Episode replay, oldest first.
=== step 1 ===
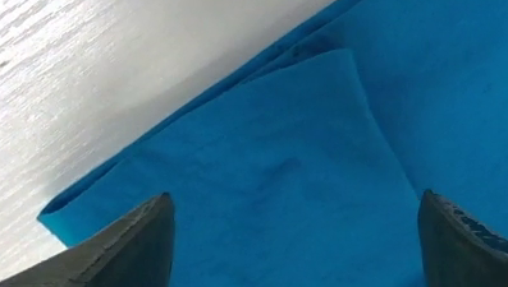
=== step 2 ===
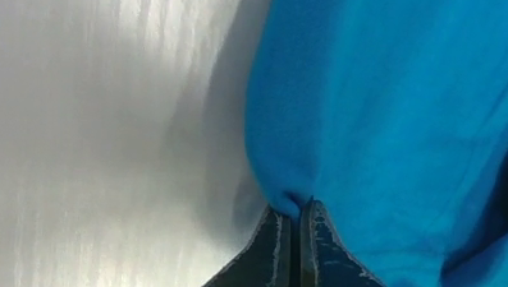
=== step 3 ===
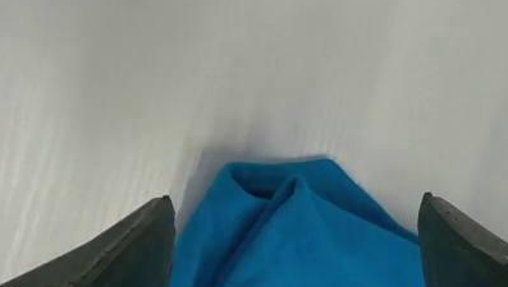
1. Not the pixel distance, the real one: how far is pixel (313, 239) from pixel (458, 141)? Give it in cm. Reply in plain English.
I'd say 10.6 centimetres.
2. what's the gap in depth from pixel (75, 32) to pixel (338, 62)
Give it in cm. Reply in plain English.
Just about 4.6 centimetres.
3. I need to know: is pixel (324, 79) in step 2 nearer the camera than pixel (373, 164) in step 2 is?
yes
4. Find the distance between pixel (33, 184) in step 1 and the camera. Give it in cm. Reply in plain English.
About 18.2 centimetres from the camera.
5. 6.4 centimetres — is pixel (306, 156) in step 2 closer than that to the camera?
no
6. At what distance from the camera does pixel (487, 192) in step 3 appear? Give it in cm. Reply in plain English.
The depth is 32.1 centimetres.
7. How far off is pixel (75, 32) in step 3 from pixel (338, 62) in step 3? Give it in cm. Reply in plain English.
I'd say 11.8 centimetres.
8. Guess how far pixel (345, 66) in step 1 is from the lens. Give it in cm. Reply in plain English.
Roughly 18.9 centimetres from the viewpoint.
